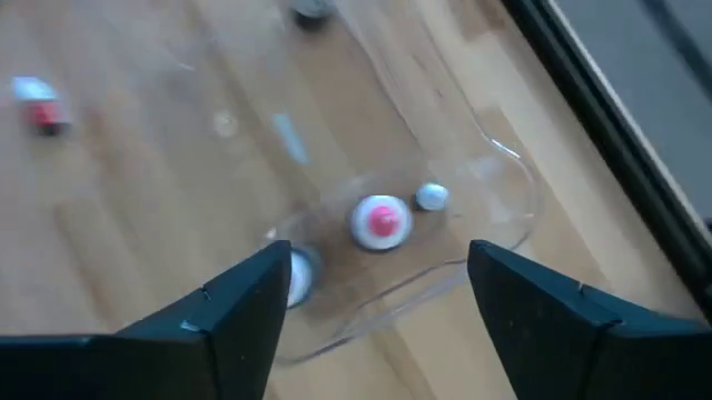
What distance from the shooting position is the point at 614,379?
0.183 ft

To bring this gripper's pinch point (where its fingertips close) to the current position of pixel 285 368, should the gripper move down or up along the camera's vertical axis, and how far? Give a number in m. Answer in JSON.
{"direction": "down", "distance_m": 0.107}

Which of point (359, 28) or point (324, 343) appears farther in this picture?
point (359, 28)

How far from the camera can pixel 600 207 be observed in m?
0.294

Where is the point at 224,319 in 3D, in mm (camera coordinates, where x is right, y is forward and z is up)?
(-23, 63, -21)

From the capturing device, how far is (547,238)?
28.8 cm

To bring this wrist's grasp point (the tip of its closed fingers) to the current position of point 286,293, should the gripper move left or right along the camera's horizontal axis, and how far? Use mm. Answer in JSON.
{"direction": "left", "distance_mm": 29}

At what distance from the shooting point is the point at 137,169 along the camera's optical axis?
11.06 inches

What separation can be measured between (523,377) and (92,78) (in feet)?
1.150

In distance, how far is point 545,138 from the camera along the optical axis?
0.980 ft

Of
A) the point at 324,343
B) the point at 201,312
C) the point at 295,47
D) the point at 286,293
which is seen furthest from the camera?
the point at 295,47

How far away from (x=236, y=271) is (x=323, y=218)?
199mm

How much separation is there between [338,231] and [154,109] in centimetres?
17.6

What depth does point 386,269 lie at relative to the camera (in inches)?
11.03

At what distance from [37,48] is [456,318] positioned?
395mm

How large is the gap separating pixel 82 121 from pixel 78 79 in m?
0.036

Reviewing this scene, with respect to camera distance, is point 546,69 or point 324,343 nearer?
point 324,343

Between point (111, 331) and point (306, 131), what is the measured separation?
0.209 m

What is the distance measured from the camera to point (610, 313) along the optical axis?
6.2cm

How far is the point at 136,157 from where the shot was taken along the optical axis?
28.2 centimetres

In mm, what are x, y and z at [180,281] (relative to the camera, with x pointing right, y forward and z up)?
(-130, 272, -62)

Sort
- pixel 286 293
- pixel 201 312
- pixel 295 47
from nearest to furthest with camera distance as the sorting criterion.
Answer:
pixel 201 312 < pixel 286 293 < pixel 295 47

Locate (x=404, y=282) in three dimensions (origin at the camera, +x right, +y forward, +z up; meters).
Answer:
(0.039, 0.279, -0.065)

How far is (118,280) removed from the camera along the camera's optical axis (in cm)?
27.0

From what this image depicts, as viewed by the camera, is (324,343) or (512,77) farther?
(512,77)

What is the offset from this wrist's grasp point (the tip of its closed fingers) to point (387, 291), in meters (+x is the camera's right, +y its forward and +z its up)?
(0.015, 0.169, -0.053)

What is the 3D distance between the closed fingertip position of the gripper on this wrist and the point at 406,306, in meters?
0.182
